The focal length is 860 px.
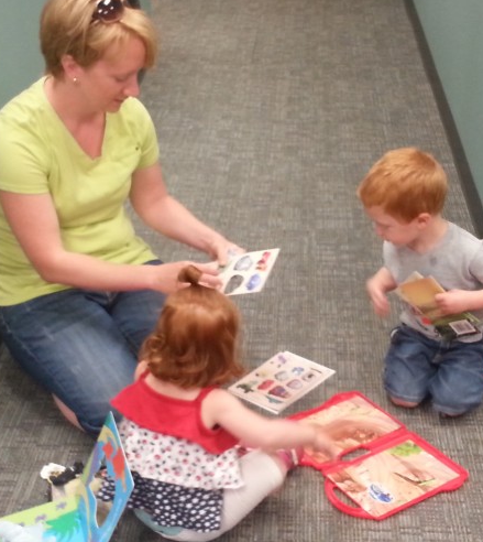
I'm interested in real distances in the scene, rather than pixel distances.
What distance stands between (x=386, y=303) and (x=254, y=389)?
1.26 feet

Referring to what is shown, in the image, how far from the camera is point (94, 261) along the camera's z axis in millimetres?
1866

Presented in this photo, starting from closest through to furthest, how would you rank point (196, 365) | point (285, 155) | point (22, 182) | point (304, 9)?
point (196, 365)
point (22, 182)
point (285, 155)
point (304, 9)

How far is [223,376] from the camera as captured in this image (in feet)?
5.11

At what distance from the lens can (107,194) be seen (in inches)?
77.6

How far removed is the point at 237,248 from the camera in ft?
6.78

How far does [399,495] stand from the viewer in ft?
5.84

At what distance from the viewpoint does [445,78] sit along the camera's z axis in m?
3.56

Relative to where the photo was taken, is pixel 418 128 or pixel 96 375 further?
pixel 418 128

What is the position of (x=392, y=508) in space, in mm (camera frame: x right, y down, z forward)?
(310, 488, 1749)

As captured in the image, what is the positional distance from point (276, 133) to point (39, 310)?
1715mm

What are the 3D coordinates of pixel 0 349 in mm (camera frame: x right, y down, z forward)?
(-642, 210, 2276)

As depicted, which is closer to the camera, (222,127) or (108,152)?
(108,152)

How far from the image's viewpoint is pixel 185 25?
180 inches

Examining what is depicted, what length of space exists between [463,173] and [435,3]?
124 cm

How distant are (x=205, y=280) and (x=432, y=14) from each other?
271 centimetres

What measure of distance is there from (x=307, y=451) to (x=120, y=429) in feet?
1.44

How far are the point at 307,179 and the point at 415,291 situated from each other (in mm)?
1257

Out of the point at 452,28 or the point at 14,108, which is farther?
the point at 452,28

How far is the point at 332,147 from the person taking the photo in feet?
10.9

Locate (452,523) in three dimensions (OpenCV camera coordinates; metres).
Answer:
(0.43, 0.51, 1.72)

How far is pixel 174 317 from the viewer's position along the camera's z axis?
1.50m

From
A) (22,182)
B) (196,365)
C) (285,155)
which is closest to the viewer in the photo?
(196,365)
